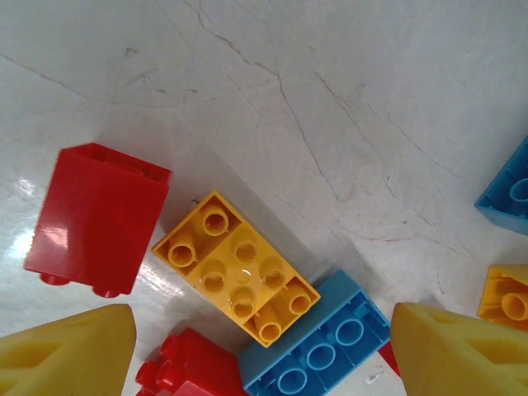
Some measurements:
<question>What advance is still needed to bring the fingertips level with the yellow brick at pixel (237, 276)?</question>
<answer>Close to 3.0 centimeters.</answer>
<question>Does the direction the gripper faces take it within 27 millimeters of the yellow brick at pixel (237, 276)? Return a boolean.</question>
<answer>True</answer>
